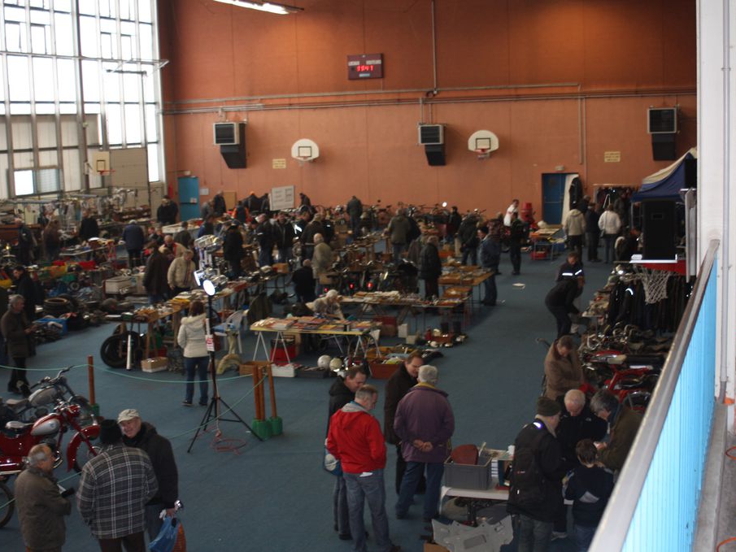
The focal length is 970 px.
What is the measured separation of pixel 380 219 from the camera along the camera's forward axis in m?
27.1

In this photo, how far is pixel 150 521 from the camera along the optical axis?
268 inches

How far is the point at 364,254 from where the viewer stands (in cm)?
2006

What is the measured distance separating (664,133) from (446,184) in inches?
243

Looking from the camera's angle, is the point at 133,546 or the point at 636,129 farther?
the point at 636,129

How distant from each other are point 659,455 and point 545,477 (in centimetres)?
386

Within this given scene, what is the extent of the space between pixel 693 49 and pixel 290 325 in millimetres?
16563

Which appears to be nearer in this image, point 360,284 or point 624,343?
point 624,343

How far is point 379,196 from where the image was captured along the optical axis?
93.3ft

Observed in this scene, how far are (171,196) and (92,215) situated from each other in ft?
18.5

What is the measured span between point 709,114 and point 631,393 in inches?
174

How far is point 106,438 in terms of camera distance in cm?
626

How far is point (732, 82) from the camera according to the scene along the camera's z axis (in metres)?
5.10

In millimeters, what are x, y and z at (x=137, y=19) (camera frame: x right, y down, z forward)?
(-6908, -7689, 29028)

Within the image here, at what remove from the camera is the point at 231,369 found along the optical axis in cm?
1255

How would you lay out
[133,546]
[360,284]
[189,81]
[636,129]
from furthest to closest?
[189,81]
[636,129]
[360,284]
[133,546]

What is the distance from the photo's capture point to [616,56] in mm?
25315

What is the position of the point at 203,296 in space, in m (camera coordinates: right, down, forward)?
(-2.41, 0.30, 14.19)

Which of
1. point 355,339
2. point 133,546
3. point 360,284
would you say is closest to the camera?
point 133,546

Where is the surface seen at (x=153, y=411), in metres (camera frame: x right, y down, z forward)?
(-2.41, 1.52, 10.86)

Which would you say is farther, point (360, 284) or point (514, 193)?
point (514, 193)

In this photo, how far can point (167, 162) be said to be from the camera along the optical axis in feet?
100

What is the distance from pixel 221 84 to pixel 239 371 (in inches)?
762
